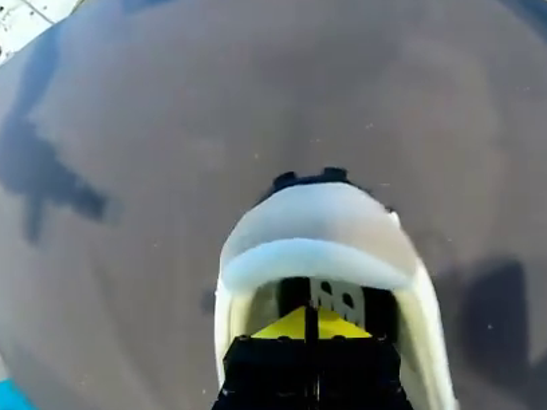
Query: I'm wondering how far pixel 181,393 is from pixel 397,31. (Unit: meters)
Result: 0.334 meters
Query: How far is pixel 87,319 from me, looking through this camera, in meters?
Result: 0.210 meters
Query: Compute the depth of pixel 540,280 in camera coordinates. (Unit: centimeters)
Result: 13.2 centimeters
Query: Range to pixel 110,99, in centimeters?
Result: 23.0 centimeters
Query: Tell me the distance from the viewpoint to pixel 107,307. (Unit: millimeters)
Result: 205 millimeters
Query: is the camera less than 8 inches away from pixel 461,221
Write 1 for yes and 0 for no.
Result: 1
